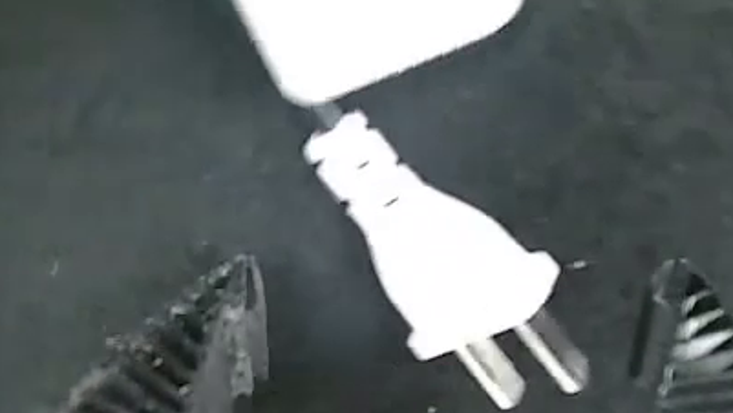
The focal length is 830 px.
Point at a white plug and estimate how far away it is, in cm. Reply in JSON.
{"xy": [459, 278], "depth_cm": 12.5}
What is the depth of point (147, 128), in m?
0.118
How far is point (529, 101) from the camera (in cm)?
11.7
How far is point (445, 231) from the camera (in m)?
0.124
